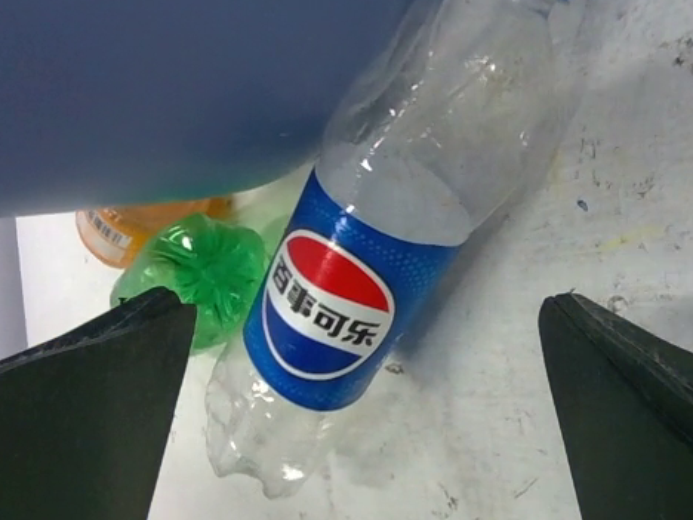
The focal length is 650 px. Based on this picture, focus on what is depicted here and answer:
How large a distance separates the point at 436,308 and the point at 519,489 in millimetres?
69

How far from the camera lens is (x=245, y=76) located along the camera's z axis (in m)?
0.190

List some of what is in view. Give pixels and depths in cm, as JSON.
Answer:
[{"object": "blue-labelled bottle", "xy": [347, 283], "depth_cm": 19.9}]

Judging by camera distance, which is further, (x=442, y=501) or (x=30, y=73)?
(x=442, y=501)

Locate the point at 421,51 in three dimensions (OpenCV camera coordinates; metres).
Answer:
(0.023, -0.063, 0.191)

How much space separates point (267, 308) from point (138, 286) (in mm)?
92

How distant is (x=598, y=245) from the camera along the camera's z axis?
0.190m

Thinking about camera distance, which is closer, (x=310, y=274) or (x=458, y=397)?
(x=310, y=274)

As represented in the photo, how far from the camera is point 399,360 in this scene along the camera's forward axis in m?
0.262

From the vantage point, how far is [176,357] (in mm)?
146

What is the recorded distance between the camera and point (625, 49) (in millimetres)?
176

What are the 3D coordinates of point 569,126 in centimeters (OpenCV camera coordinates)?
(6.9, -4.1, 19.3)

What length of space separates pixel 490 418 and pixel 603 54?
127 mm

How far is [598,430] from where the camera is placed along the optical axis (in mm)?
113

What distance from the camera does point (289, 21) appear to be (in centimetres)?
18.4

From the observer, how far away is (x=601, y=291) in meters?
0.190

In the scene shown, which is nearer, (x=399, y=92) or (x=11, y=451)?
(x=11, y=451)

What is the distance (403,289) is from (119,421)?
0.107 metres
